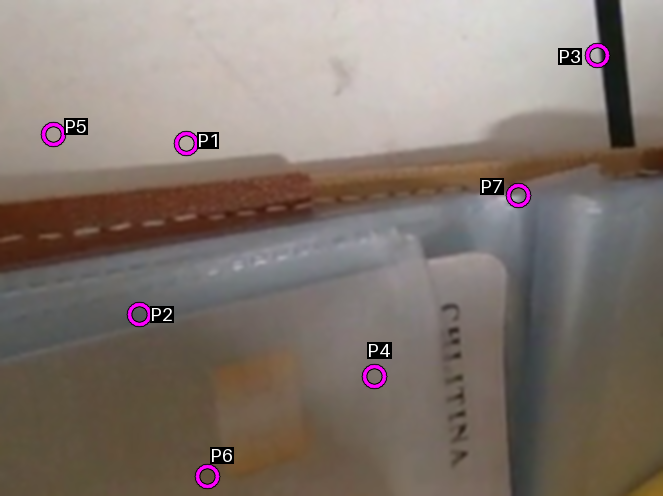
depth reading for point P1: 8.8 cm
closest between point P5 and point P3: point P5
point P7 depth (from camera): 10.0 cm
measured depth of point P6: 8.4 cm
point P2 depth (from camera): 8.0 cm
